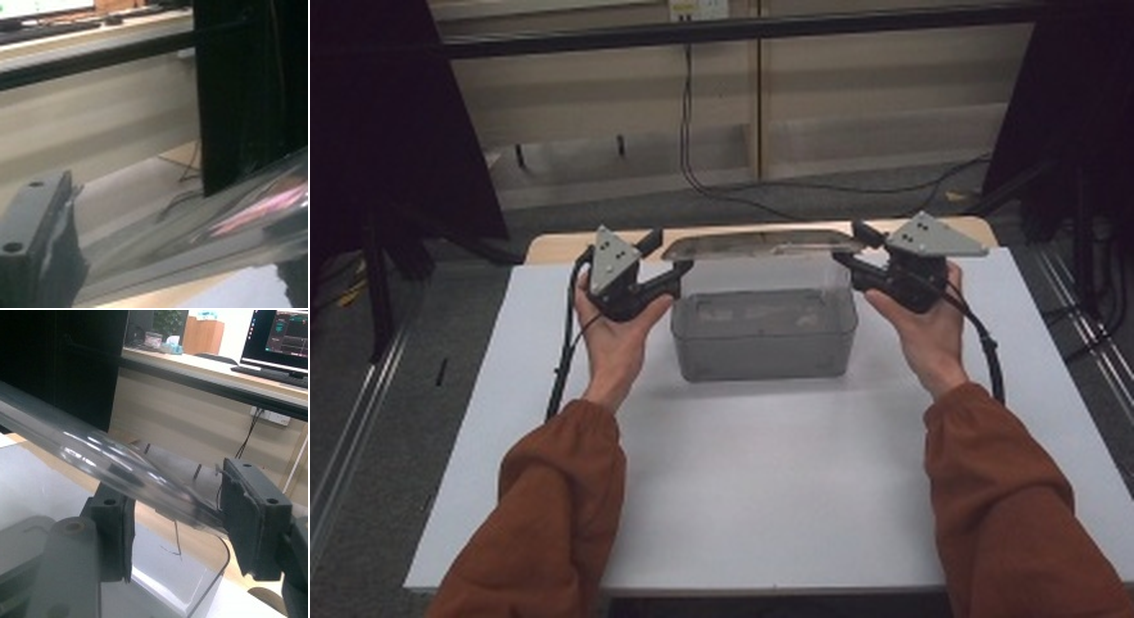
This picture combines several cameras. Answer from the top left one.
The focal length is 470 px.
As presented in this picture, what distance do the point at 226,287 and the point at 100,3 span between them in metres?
1.671

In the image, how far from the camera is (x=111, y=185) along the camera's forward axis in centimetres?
207.1

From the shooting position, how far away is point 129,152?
169.5cm

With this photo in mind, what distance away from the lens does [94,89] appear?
154.0 centimetres

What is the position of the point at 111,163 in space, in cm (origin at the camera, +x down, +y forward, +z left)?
(3.6, 165.6, 15.1)

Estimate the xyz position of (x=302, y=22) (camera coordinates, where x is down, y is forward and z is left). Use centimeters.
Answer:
(-36.4, 134.9, -41.2)

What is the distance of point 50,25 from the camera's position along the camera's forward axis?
5.453 ft

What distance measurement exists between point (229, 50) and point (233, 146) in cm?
30.0

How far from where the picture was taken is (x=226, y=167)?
4.919ft

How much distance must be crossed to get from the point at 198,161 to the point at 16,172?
0.925 metres

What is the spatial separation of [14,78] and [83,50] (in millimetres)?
193

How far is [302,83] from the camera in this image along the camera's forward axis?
1.410 metres

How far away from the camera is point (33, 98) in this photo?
4.641ft

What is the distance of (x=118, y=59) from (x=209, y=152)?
47.3cm

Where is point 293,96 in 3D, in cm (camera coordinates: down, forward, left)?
(-16.8, 141.6, -41.0)

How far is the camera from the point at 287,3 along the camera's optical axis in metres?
1.314

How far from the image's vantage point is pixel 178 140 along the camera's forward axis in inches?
72.00

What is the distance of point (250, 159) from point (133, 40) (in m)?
0.580
